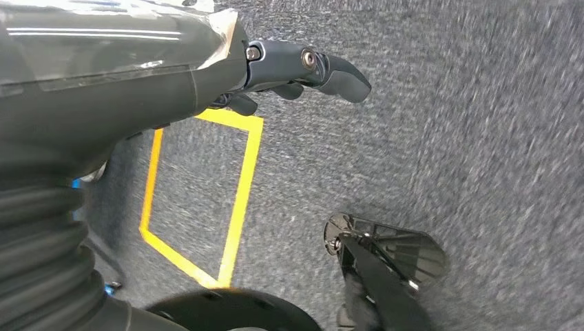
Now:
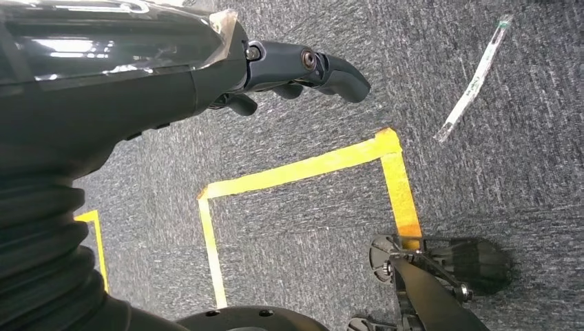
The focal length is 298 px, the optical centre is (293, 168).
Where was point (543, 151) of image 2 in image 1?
out of view
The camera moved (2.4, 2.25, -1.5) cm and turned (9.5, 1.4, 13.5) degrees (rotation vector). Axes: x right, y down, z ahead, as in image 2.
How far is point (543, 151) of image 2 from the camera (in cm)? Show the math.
Same point in image 1: out of view, so can't triangulate
Estimated depth ≈ 25.8 cm
